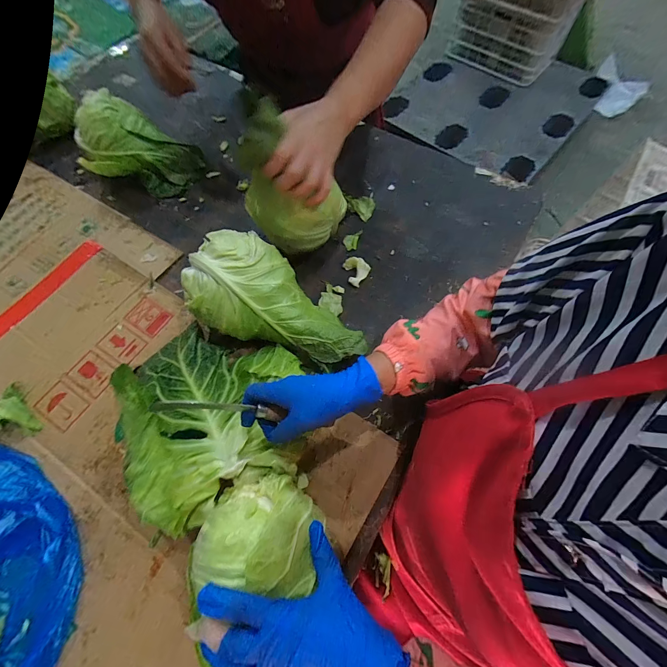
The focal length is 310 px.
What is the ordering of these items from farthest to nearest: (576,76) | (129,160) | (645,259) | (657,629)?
1. (576,76)
2. (129,160)
3. (645,259)
4. (657,629)

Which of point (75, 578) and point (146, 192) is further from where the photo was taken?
point (146, 192)

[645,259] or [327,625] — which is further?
[327,625]

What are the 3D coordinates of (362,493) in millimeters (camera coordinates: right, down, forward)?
(40, 218, 427)

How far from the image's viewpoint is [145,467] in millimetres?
319

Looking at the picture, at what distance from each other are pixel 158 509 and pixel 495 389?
32.9cm

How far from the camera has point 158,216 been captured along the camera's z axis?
617mm

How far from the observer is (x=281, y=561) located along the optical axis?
294 millimetres

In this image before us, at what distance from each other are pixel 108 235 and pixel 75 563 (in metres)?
0.52

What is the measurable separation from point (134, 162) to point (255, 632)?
2.439 feet

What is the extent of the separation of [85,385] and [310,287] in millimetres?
387

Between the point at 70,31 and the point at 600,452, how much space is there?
137.8 centimetres

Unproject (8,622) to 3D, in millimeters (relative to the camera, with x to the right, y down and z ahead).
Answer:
(-373, 332, 360)

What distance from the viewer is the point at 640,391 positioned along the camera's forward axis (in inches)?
6.57

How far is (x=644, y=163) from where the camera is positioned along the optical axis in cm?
100.9

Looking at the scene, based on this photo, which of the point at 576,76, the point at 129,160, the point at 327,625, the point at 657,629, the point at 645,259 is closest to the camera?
the point at 657,629

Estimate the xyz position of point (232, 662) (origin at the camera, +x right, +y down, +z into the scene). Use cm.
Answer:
(-8.4, 27.4, 26.1)

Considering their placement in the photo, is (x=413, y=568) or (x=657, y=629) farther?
(x=413, y=568)

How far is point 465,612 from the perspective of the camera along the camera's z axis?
264 mm

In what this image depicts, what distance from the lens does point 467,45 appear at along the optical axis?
57.15 inches

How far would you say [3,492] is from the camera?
0.39m

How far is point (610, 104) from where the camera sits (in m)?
1.85

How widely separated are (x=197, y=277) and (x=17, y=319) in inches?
13.82
